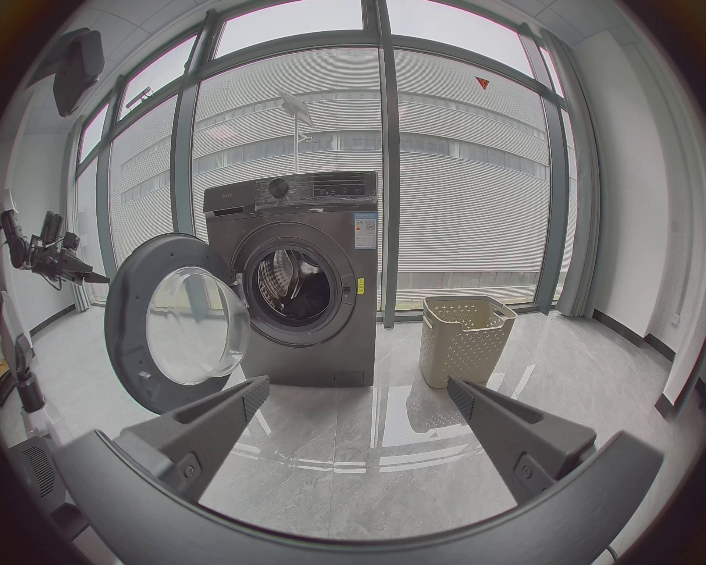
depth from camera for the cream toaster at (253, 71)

This image doesn't seem to have a cream toaster in it.

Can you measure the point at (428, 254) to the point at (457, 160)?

The direct distance between the point at (428, 254) and the point at (457, 160) works out to 655 mm.

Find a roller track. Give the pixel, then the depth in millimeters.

I can't see the roller track here.

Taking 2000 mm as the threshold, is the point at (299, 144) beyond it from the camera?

nope

